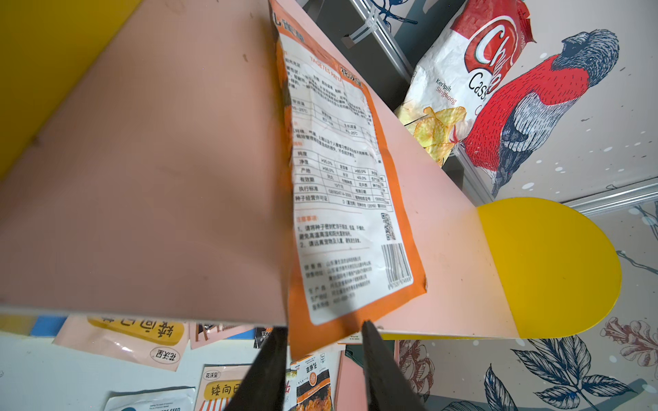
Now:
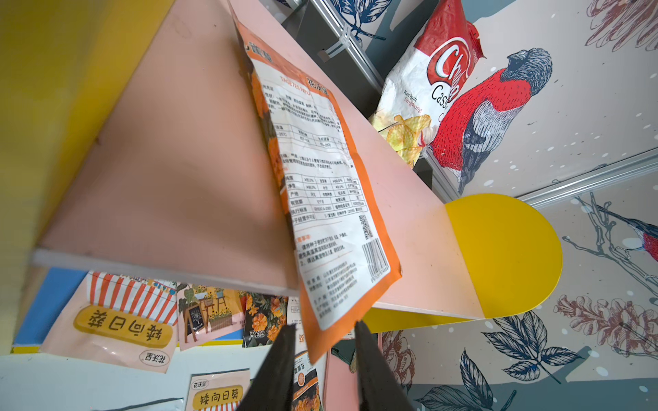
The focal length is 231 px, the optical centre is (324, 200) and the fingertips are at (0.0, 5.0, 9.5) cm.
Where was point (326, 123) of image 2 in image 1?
[355, 111]
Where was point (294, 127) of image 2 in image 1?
[317, 107]
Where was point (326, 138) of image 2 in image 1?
[353, 126]
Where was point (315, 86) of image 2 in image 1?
[348, 76]
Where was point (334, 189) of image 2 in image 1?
[356, 179]
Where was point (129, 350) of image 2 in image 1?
[140, 346]
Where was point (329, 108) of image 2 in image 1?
[361, 99]
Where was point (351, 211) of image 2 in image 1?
[372, 206]
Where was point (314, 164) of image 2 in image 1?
[335, 148]
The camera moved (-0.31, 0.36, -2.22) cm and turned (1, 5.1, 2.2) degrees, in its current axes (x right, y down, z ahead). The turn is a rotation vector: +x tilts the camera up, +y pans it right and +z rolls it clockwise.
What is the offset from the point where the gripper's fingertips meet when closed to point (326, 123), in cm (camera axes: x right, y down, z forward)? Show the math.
Same point in image 1: (355, 111)
Lens distortion: small
Corrected for the turn = (355, 111) rotated by (-1, -5.1, -2.2) degrees = (331, 116)
Disparity in y = 116 - 123 = -7 px, too small to triangulate
Depth by eye ≈ 16.5 cm
Right of the camera ≈ 0.1 cm
Down from the camera ≈ -5.2 cm
Offset = (right, down, depth) - fingertips = (0.1, -5.2, 16.5) - (0.0, 5.0, 9.5) = (0.1, -10.2, 7.0) cm
Between the fingers? no
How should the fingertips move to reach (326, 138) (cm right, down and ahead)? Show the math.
Same point in image 1: (353, 126)
Lens distortion: small
Corrected for the turn = (353, 126) rotated by (-1, -5.1, -2.2) degrees = (329, 130)
Disparity in y = 130 - 138 = -8 px, too small to triangulate
Depth by eye ≈ 15.8 cm
Right of the camera ≈ 0.1 cm
Down from the camera ≈ -4.0 cm
Offset = (right, down, depth) - fingertips = (0.1, -4.0, 15.8) - (0.0, 5.0, 9.5) = (0.1, -9.0, 6.3) cm
Between the fingers? no
